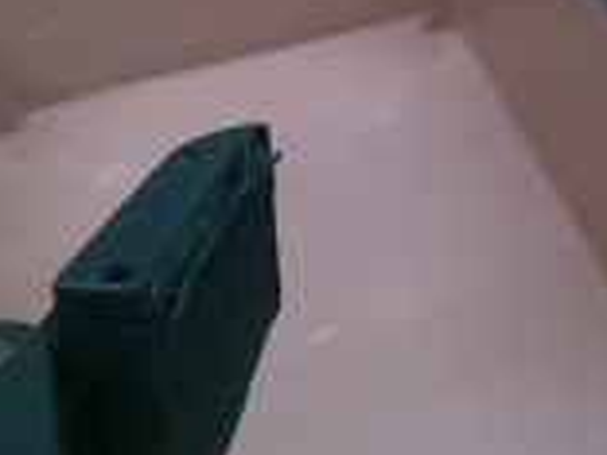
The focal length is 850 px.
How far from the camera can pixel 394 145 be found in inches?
11.14

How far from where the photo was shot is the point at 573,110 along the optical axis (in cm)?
23.8

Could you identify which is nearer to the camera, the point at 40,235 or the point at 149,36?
the point at 40,235

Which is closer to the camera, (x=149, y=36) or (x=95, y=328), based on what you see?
(x=95, y=328)

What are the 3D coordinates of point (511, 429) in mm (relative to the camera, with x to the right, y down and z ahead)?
(55, 53, 223)

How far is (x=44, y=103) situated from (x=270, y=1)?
0.084 metres

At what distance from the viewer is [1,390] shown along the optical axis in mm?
66

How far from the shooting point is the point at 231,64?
12.33 inches

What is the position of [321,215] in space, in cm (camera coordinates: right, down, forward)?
(0.6, -0.4, 27.0)

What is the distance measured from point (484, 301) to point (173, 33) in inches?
5.68

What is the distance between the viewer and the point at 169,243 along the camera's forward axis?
7.5cm

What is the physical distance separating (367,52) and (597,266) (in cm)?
11.8

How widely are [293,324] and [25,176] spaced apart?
0.344 ft

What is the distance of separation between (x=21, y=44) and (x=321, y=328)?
138 millimetres

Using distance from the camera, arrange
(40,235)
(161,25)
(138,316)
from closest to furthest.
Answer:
(138,316)
(40,235)
(161,25)

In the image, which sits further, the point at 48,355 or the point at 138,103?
the point at 138,103

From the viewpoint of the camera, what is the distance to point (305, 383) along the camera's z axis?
0.238 meters

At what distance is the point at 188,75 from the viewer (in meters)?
0.311

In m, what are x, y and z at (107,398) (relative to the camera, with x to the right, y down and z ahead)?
(-0.015, 0.014, 0.073)

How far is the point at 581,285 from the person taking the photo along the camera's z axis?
0.245 m

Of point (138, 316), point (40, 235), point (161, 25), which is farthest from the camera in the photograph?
point (161, 25)

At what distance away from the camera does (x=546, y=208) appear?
10.28 inches

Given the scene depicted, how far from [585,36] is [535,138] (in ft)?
0.176
